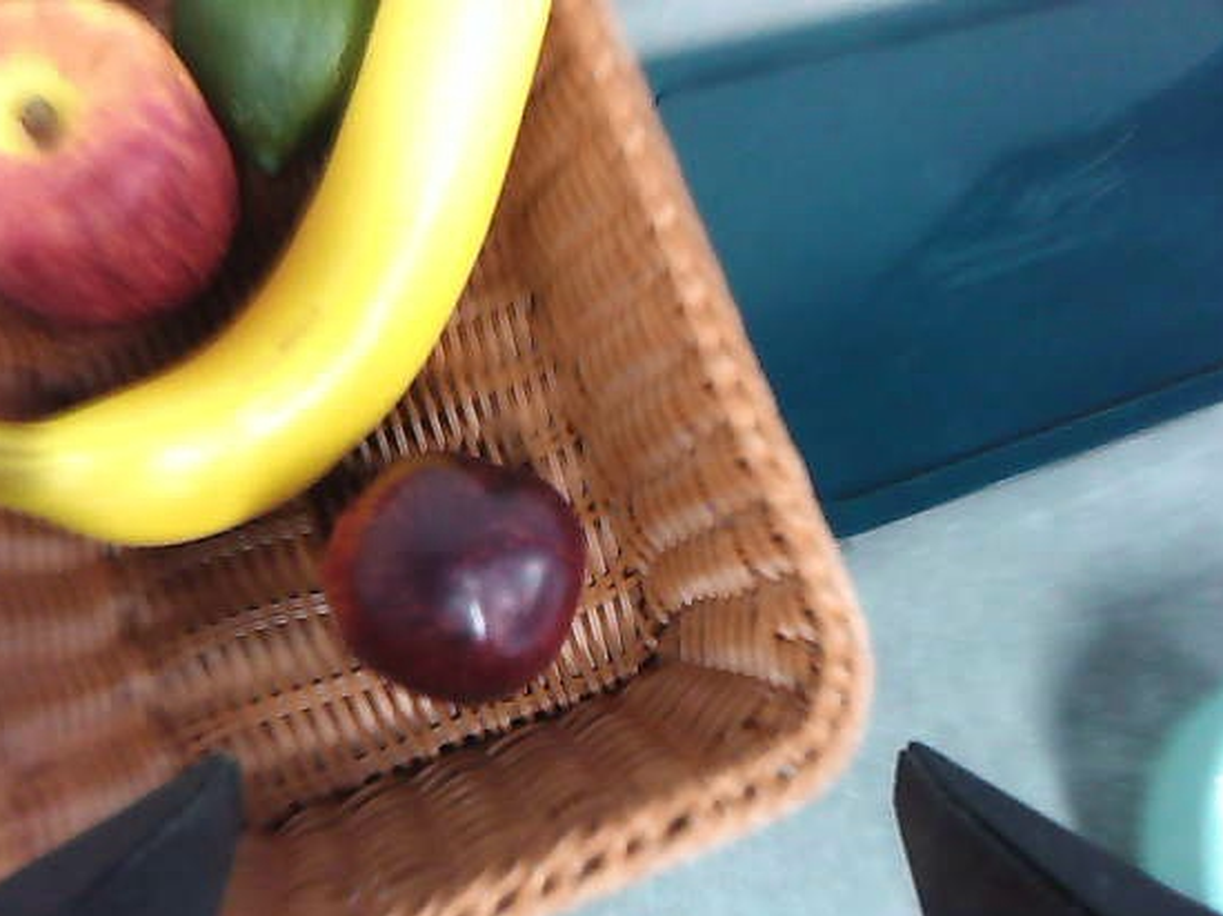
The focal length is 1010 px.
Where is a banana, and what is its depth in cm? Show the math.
Location: (292, 334)
Opposite edges: (27, 513), (532, 84)
Apparent span = √((532 − 27)² + (513 − 84)²) = 663 px
Real span ≈ 15.1 cm
Distance from the camera = focal length × real span / apparent span = 1010 × 15.1 / 663 = 23.0 cm
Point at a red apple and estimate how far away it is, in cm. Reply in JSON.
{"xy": [56, 152], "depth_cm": 21.1}
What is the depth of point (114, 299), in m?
0.227
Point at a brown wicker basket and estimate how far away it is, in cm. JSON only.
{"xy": [734, 559], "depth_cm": 25.0}
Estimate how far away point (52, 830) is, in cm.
21.1
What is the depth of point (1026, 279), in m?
0.328
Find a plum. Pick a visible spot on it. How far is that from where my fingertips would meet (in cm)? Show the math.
Where the fingertips would meet: at (580, 777), depth ≈ 12.3 cm
Plum: at (456, 574), depth ≈ 21.3 cm
Forward = object depth − fingertip depth = 21.3 − 12.3 = 9.0 cm
Right of the fingertips ≈ -2.5 cm
Down from the fingertips ≈ -2.1 cm
Distance = √(forward² + right² + down²) = √(9.0² + (-2.5)² + (-2.1)²) = 9.6 cm
